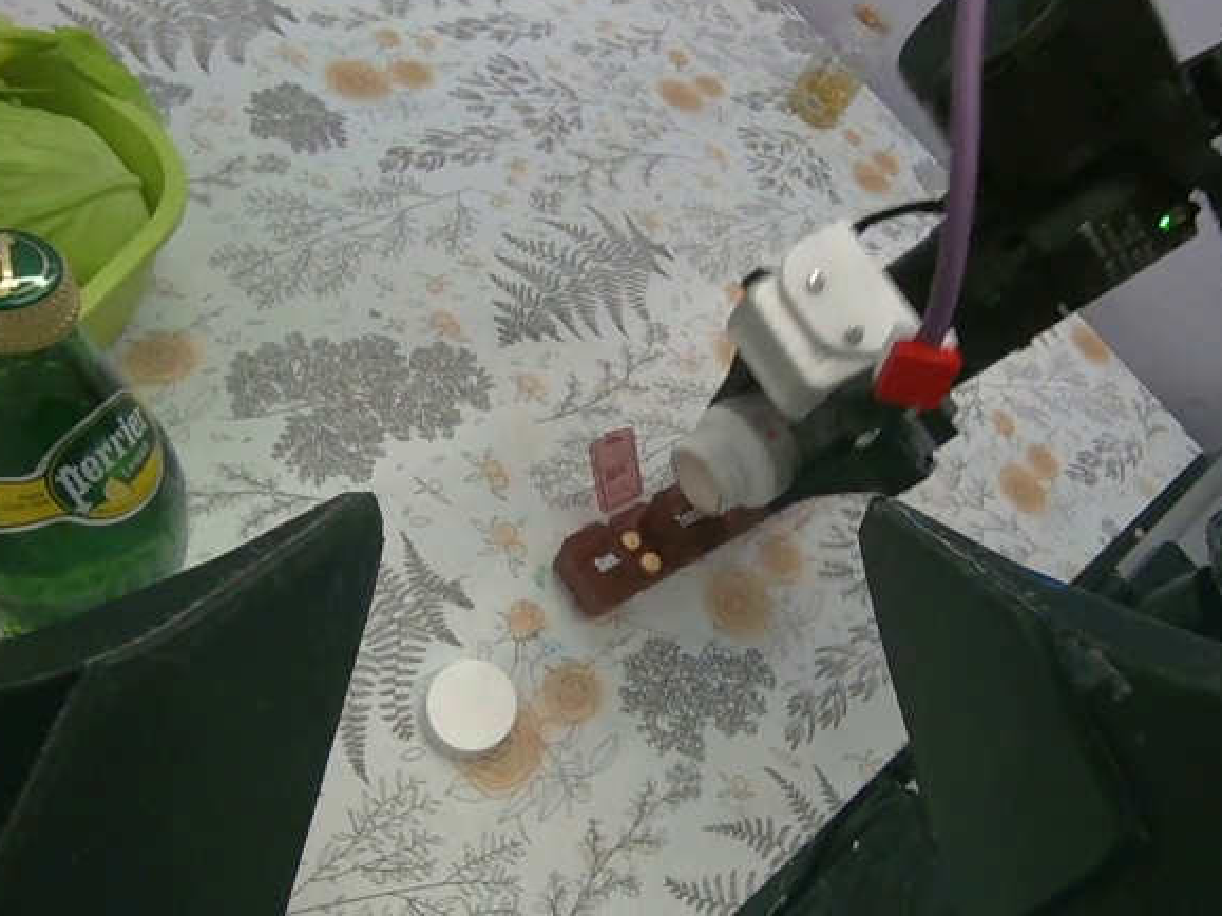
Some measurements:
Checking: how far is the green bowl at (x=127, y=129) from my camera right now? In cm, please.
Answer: It's about 35.9 centimeters away.
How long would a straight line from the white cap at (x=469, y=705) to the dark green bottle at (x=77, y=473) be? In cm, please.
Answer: Estimated: 18.0 centimeters.
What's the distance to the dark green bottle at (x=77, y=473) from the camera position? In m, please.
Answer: Roughly 0.231 meters.
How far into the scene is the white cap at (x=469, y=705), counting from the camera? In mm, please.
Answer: It's roughly 346 millimeters from the lens.
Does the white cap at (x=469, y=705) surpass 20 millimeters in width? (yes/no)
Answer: yes
